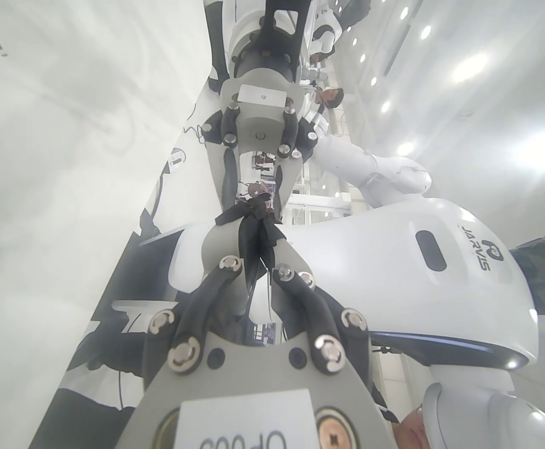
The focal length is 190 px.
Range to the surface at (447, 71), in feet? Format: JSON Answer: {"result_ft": 11.5}
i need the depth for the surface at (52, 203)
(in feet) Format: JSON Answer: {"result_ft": 0.6}
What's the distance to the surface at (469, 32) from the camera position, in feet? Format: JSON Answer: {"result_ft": 10.3}
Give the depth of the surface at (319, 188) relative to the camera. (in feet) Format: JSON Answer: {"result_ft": 17.8}
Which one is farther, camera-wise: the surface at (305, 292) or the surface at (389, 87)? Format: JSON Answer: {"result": "surface at (389, 87)"}
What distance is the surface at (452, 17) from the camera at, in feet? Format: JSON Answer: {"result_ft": 11.1}
